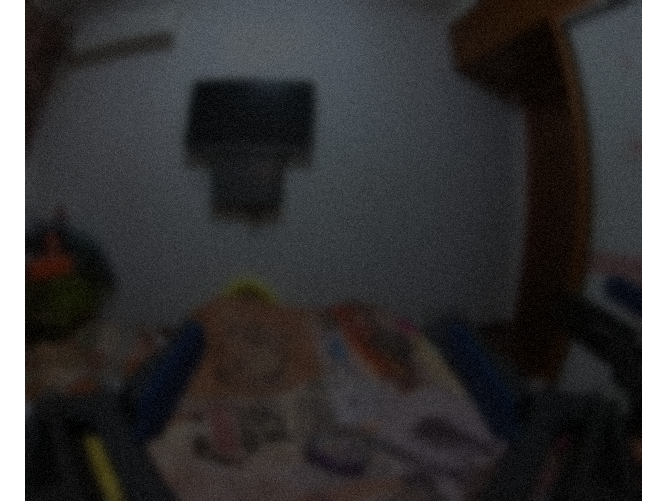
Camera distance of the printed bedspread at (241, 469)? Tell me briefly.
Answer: The printed bedspread at (241, 469) sits 1 foot from the camera.
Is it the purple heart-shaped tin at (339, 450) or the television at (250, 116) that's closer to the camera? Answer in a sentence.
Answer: In this photo, of the purple heart-shaped tin at (339, 450) and the television at (250, 116), the one closer to the camera is the purple heart-shaped tin.
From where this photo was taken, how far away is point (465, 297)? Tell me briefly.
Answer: Point (465, 297) appears at a camera distance of 7 feet.
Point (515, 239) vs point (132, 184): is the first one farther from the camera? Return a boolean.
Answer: True
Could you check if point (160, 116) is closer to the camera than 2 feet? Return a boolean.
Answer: False
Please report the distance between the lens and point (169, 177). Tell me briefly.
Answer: The range from the camera to point (169, 177) is 5 feet.
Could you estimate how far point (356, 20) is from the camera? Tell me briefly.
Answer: Point (356, 20) has a depth from the camera of 5 feet.
